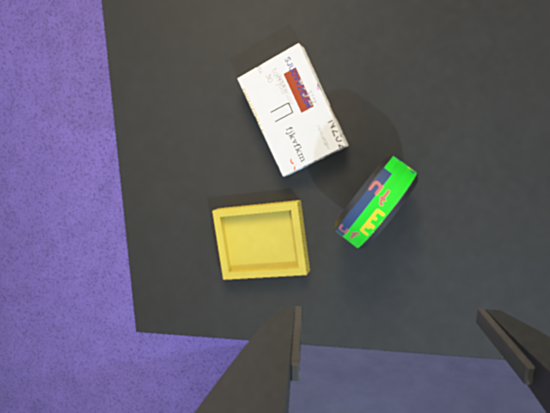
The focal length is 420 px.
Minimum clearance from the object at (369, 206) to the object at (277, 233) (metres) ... 0.05
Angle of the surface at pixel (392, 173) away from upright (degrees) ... 41
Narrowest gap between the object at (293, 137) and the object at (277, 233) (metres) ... 0.03
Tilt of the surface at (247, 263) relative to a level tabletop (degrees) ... 0
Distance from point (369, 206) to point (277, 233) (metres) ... 0.14
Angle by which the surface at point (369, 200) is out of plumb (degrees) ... 83
